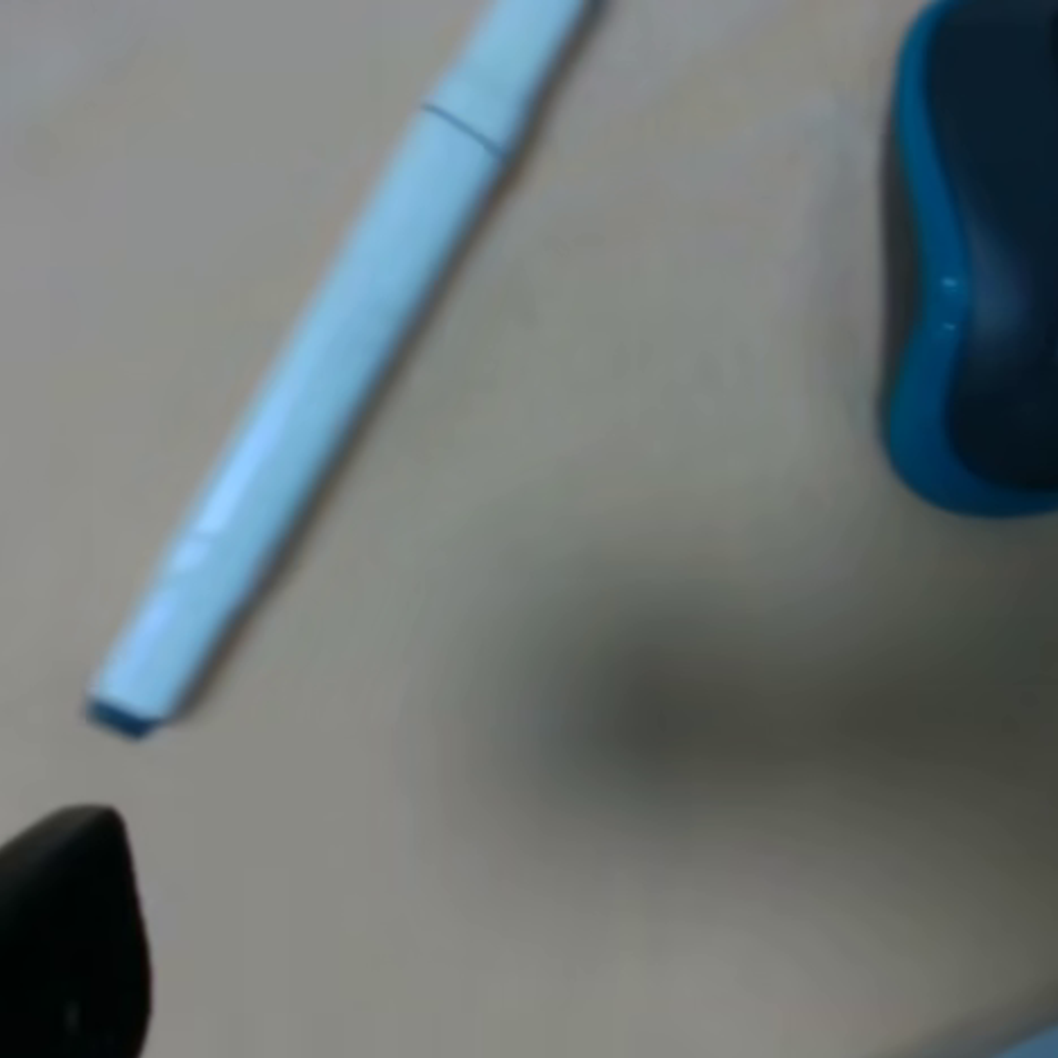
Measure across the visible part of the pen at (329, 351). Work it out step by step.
Physical size ~ 1.8 cm
Endpoints: (294, 331), (384, 383)
Apparent size = sqrt((384 - 294)**2 + (383 - 331)**2) = 104 px
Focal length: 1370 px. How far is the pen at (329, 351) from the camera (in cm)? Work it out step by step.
Distance from the camera = focal length * physical size / apparent size = 1370 * 1.8 / 104 = 23.7 cm
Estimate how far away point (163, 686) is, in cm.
24.2
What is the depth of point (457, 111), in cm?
24.2
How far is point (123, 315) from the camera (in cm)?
24.4
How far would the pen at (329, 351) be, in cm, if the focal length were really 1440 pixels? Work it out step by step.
Distance from the camera = focal length * physical size / apparent size = 1440 * 1.8 / 104 = 24.9 cm
